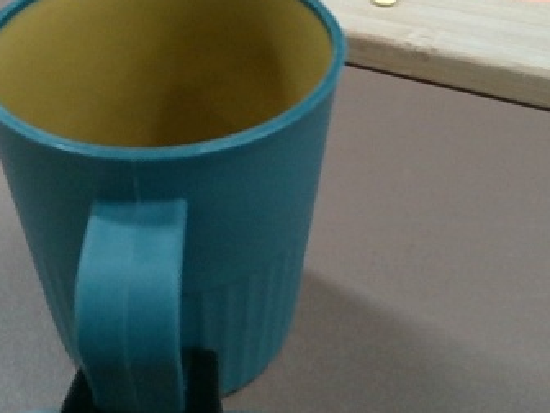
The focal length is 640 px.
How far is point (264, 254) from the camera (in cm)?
13.9
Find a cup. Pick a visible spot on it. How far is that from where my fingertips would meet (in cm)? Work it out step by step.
Where the fingertips would meet: at (148, 411), depth ≈ 16.4 cm
Cup: at (156, 94), depth ≈ 18.4 cm
Ahead = object depth - fingertip depth = 18.4 - 16.4 = 2.0 cm
Right of the fingertips ≈ 0.1 cm
Down from the fingertips ≈ -8.4 cm
Total distance = sqrt(ahead^2 + right^2 + down^2) = sqrt(2.0^2 + 0.1^2 + (-8.4)^2) = 8.6 cm
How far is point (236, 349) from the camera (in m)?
0.159
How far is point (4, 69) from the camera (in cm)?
14.7
